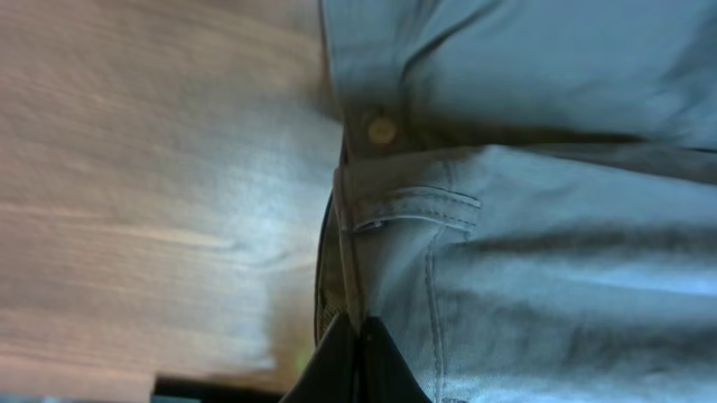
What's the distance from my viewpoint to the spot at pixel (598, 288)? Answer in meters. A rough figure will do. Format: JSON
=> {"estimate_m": 0.22}
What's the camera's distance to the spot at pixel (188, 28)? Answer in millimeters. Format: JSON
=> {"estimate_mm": 204}
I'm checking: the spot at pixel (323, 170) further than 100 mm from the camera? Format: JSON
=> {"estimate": true}
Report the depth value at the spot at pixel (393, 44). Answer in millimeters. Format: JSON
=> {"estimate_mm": 216}
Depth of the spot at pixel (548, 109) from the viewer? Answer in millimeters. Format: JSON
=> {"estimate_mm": 240}
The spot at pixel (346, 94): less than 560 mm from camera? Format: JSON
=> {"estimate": true}
